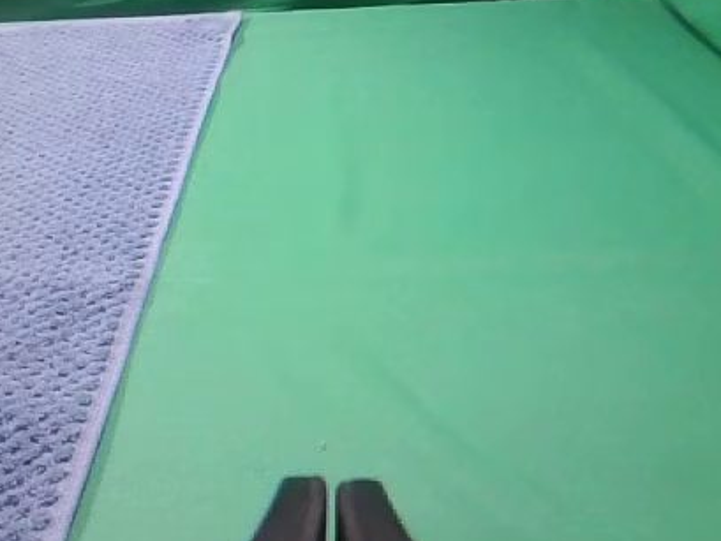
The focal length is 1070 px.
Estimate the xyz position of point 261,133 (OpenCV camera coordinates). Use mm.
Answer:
(-49, -69, 539)

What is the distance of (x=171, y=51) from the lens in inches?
23.90

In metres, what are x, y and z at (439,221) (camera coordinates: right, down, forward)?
(0.034, -0.021, 0.464)

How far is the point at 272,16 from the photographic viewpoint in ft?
2.222

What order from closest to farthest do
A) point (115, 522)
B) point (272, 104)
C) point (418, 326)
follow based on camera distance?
point (115, 522), point (418, 326), point (272, 104)

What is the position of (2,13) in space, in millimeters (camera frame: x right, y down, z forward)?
(-255, -183, 770)

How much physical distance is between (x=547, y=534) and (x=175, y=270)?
0.610 ft

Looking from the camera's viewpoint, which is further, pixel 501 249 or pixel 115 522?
pixel 501 249

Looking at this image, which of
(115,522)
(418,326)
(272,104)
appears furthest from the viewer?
(272,104)

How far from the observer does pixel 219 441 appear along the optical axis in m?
0.345

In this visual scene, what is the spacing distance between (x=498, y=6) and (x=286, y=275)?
0.321 m

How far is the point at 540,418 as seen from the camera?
14.05 inches

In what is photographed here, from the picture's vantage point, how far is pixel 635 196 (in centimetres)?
47.6

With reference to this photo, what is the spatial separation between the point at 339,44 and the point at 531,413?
336 millimetres

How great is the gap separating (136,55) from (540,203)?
0.255m

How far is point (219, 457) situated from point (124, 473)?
3.1 centimetres

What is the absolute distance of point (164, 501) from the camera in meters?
0.320

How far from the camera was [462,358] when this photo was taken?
38.4 cm

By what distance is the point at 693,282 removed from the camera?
41.9cm

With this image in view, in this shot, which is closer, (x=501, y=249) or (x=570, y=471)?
(x=570, y=471)

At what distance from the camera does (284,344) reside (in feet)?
1.285

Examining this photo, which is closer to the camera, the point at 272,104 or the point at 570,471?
the point at 570,471

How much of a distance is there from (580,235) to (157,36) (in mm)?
297
